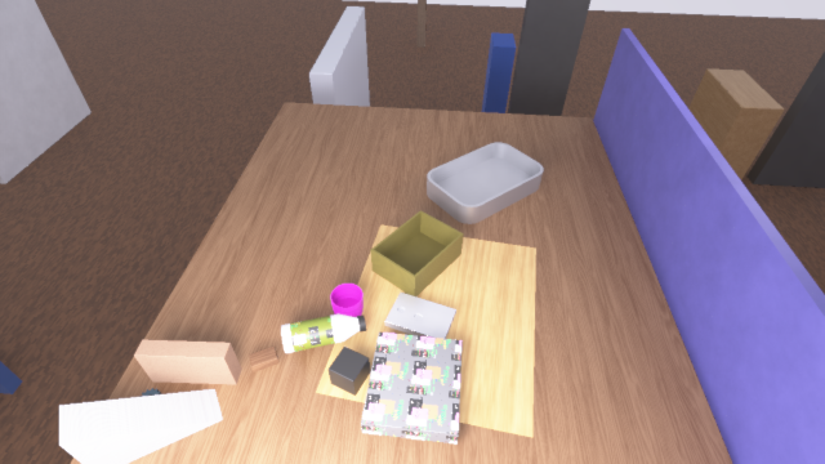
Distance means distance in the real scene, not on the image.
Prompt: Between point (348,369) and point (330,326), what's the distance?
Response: 9.5 cm

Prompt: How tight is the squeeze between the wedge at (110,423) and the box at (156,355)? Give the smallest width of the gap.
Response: 0.9 cm

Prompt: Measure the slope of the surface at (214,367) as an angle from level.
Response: 90 deg

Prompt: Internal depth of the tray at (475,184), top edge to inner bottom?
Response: 4.5 cm

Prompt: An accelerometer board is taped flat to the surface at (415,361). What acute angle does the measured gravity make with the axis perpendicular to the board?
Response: 0 deg

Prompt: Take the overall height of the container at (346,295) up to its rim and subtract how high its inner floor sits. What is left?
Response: 4.1 cm

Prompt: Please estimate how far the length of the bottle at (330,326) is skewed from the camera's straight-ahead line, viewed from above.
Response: 75 deg

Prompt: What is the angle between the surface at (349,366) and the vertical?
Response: 90 deg

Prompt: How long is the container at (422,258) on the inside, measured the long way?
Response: 15.5 cm

